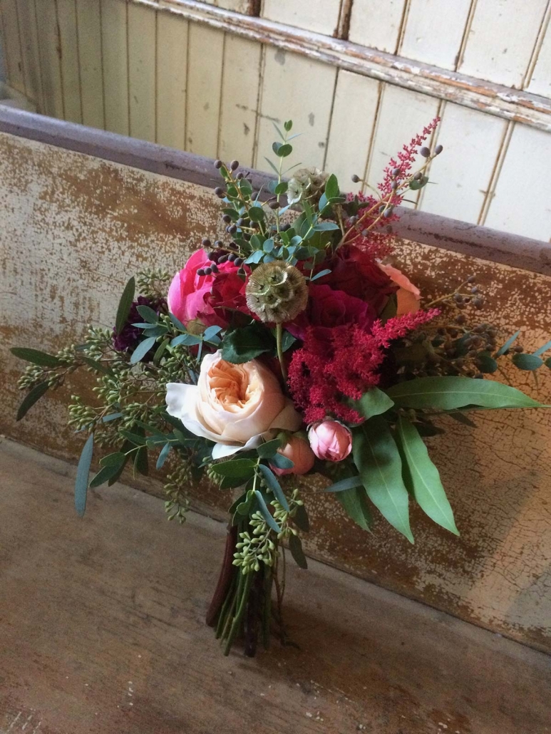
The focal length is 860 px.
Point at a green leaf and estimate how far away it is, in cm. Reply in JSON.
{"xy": [457, 393], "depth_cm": 61.5}
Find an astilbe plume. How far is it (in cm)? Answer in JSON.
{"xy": [344, 365], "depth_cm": 58.9}
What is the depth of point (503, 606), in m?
0.903
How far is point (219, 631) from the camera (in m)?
0.848
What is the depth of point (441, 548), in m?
0.896
